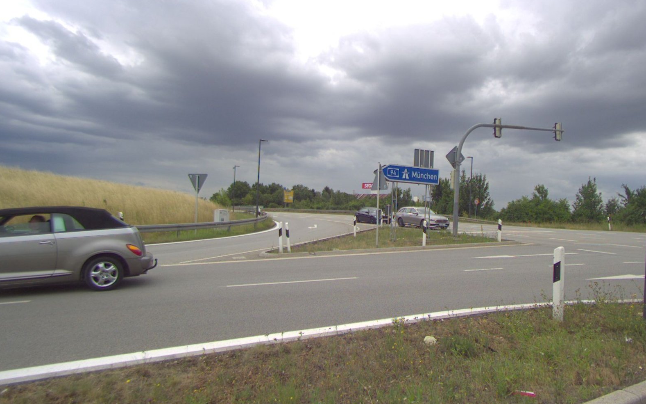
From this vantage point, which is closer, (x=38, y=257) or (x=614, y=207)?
(x=38, y=257)

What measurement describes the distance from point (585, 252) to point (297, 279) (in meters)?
11.1

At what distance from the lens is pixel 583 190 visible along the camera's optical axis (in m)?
41.7

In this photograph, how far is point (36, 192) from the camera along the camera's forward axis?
23.2 m

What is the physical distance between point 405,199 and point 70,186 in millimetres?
48527

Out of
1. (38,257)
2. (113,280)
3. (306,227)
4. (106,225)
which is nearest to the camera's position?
(38,257)

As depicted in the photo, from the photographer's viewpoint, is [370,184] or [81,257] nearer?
[81,257]

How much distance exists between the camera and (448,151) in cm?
1984

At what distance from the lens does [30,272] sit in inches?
281

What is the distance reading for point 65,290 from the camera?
24.4 feet

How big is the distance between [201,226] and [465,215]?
30.5 meters

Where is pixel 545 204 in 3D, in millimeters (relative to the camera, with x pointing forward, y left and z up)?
(43557, -24918, -302)

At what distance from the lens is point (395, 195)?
67.2 meters

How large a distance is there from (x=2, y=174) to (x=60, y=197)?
10000mm

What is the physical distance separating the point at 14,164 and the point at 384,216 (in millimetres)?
33568

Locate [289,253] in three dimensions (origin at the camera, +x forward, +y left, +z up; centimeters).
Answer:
(1300, 107, -158)

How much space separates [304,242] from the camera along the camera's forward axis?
1579cm

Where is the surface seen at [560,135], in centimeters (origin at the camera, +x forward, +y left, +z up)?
(2357, -1432, 382)

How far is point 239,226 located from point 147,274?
16.8 m

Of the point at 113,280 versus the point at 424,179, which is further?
the point at 424,179

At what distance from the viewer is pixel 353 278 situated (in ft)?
28.0

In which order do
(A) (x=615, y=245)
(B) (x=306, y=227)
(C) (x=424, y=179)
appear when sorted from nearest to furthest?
(A) (x=615, y=245), (C) (x=424, y=179), (B) (x=306, y=227)

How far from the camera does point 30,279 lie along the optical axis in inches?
282
